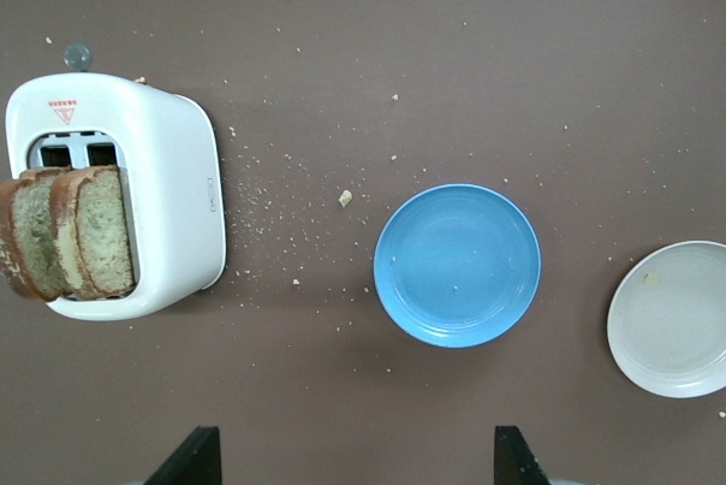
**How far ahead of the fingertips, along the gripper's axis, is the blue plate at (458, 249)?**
0.408m

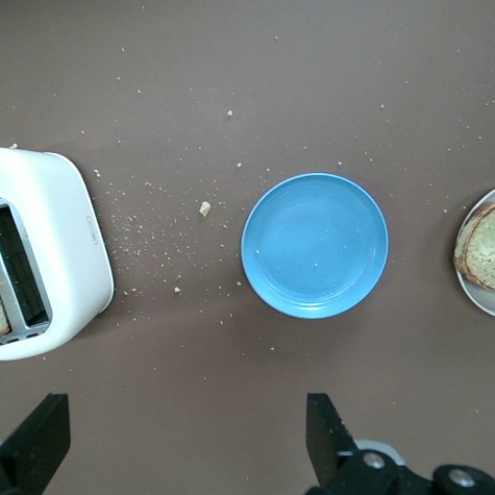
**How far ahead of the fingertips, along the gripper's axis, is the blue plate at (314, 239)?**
0.399m

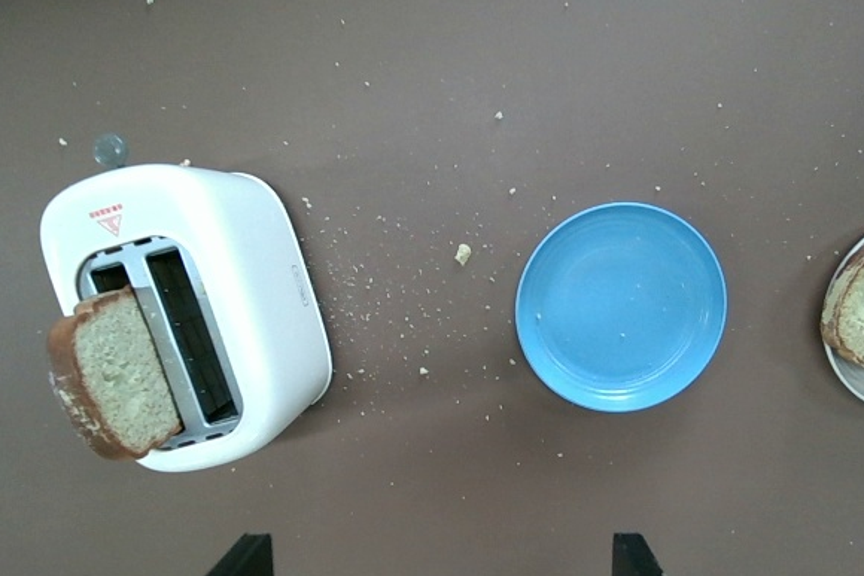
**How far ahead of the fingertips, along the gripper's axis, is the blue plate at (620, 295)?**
0.396m

